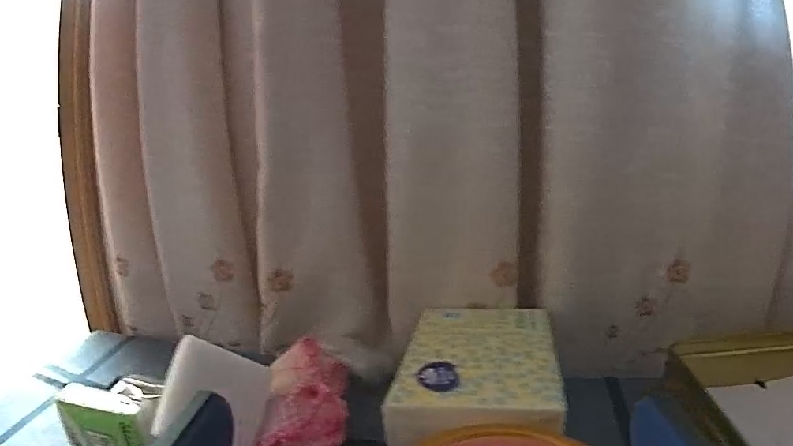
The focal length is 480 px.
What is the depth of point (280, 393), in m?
0.24
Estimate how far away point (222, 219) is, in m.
0.34
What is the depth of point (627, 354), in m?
0.35
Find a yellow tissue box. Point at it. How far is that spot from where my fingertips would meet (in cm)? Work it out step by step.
Where the fingertips would meet: pixel (430, 383), depth: about 13.1 cm
Yellow tissue box: pixel (473, 365), depth: about 26.1 cm
Ahead = object depth - fingertip depth = 26.1 - 13.1 = 13.0 cm
Right of the fingertips: about 2.3 cm
Down from the fingertips: about 2.4 cm
Straight-line distance = sqrt(ahead^2 + right^2 + down^2) = sqrt(13.0^2 + 2.3^2 + 2.4^2) = 13.4 cm
